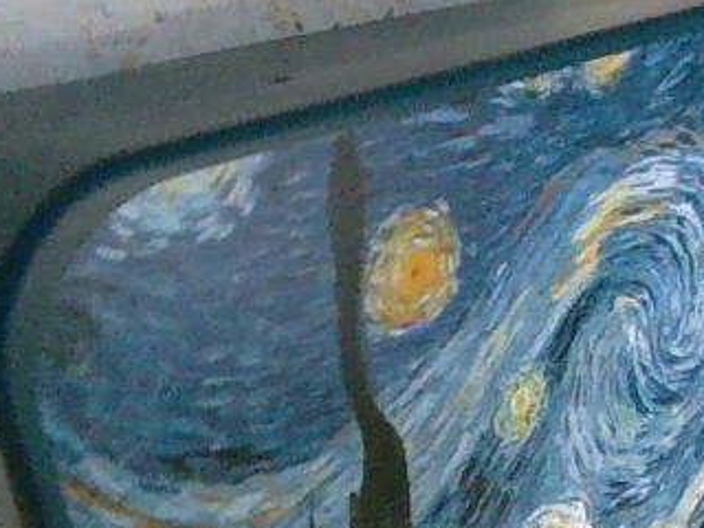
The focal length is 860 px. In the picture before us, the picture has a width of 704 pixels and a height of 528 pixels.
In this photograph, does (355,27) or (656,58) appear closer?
(656,58)

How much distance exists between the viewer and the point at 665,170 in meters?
0.108

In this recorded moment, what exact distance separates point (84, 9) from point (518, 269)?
0.082 m

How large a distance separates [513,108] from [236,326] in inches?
1.46

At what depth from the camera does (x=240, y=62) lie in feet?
0.413

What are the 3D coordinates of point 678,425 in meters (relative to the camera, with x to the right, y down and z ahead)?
(0.049, 0.024, 0.128)

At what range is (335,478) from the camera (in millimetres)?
80

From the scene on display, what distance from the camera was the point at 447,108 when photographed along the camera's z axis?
0.081m

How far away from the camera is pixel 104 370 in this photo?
0.204 ft

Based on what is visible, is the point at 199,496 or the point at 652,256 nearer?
the point at 199,496

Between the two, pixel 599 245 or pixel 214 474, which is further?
pixel 599 245

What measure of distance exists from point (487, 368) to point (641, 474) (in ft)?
0.150

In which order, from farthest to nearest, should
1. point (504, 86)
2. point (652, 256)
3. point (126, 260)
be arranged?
1. point (652, 256)
2. point (504, 86)
3. point (126, 260)

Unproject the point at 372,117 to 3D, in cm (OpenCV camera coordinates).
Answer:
(0.2, -1.2, 7.5)

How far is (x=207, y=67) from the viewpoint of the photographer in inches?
5.08

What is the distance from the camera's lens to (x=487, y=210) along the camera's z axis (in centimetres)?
8.7

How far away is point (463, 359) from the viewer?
0.089 meters

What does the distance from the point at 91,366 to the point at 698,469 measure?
0.356ft

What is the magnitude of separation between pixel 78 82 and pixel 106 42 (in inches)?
0.40

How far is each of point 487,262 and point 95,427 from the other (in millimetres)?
44

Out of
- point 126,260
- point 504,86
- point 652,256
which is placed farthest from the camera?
point 652,256

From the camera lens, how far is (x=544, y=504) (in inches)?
4.20

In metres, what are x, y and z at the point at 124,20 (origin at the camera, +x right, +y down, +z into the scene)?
(-0.036, -0.038, 0.138)
